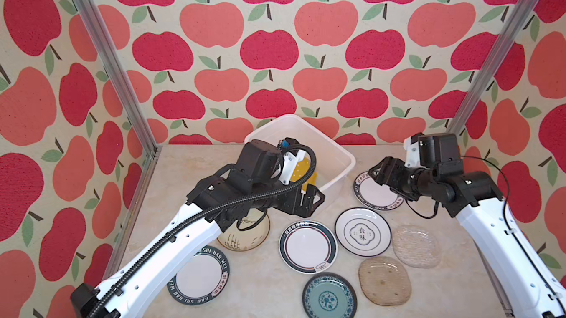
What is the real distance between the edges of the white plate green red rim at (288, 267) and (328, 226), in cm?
18.4
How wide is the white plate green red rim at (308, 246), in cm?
17.7
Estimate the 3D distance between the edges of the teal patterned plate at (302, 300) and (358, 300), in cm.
15.4
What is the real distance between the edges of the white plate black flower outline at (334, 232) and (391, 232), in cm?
18.0
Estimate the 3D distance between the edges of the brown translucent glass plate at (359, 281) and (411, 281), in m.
0.15
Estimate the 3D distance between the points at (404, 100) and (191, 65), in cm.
76.4
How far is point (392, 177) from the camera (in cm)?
66.8
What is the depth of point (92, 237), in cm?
90.9
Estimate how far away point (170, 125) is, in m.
1.19
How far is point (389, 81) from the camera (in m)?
1.05
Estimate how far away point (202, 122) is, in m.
1.17
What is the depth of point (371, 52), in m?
0.98
